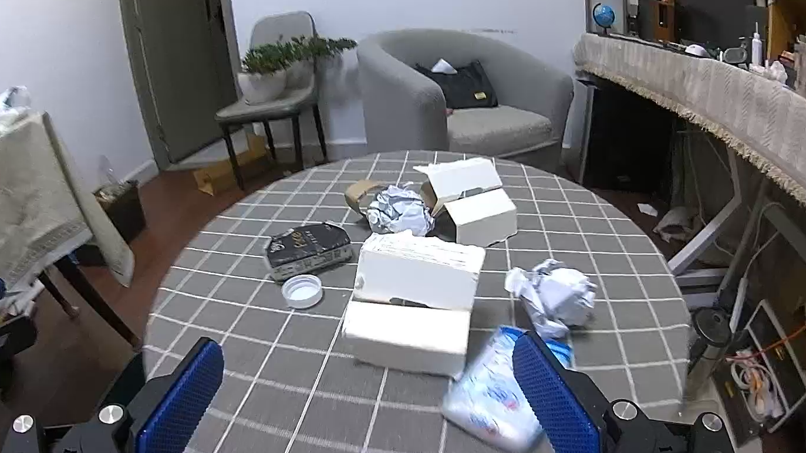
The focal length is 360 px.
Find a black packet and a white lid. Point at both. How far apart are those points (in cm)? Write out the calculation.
Black packet: pixel (309, 251), depth: about 29.7 cm
White lid: pixel (302, 290), depth: about 27.9 cm
Offset across the image: about 3.0 cm
Depth offset = 29.7 - 27.9 = 1.8 cm
Straight-line distance = sqrt(offset across the image^2 + depth offset^2) = sqrt(3.0^2 + 1.8^2) = 3.5 cm
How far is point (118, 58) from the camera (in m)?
1.711
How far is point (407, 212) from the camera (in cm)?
31.8
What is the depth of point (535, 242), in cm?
30.7
